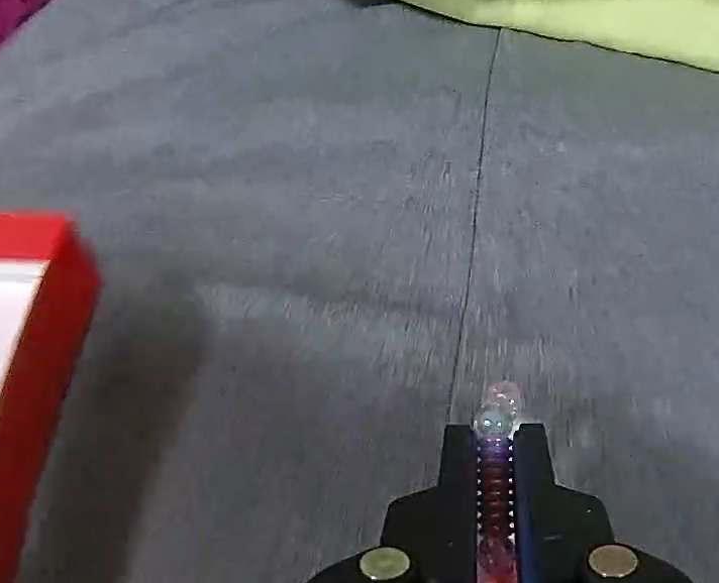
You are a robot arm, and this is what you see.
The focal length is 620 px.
Query: Tell me the distance from the viewpoint to pixel 447,308. Report lengths in inches. Number only.
Result: 7.8
Query: camera to pixel 217,304 longer than camera to pixel 101,9?
Result: no
Query: For this photo, is pixel 406,461 or pixel 171,279 closer to the camera?
Result: pixel 406,461
Query: how about pixel 191,521, is it farther than 9.3 inches from the camera
Result: no
Query: Can you tell how far pixel 142,363 is from the camera, in inches? Number only.
Result: 7.3
Query: Find the real distance, not the image one, between pixel 406,461 and pixel 217,304. Report lengths in inches. Number only.
Result: 3.2
Query: How far is pixel 142,363 from pixel 191,521, in inches? Number only.
Result: 2.2
Query: Can you measure pixel 447,308 to pixel 101,9, in inches? Number only.
Result: 12.2
